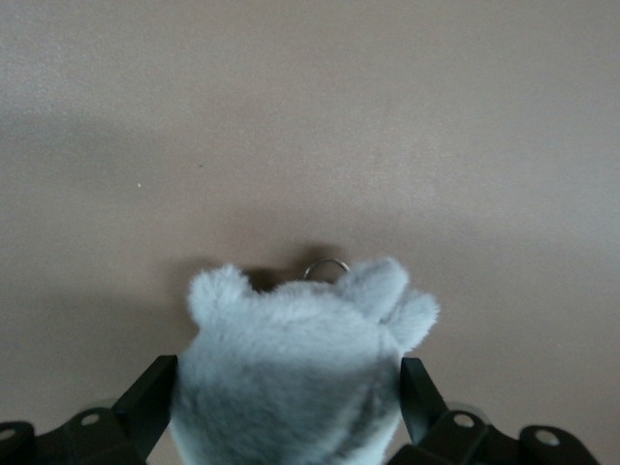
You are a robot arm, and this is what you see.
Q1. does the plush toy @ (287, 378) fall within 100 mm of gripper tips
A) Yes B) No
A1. A

